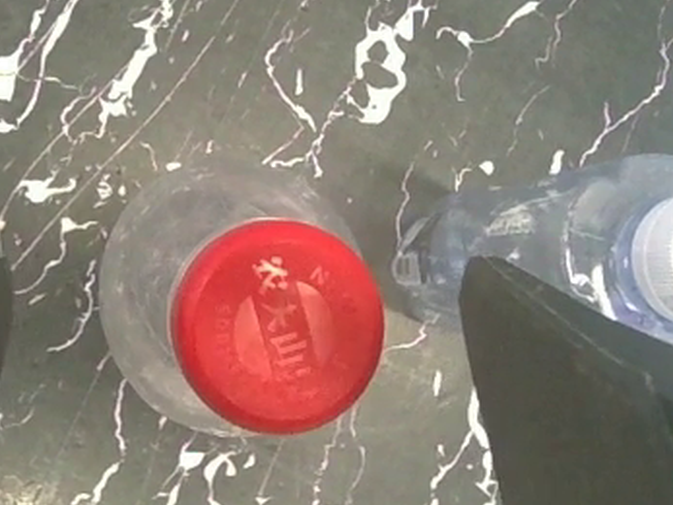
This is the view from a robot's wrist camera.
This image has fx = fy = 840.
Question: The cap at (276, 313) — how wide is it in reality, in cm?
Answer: 3.1 cm

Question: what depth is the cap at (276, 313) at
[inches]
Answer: 4.8 in

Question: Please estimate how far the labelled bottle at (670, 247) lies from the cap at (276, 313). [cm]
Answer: 11.1 cm

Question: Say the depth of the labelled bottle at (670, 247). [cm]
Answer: 18.6 cm

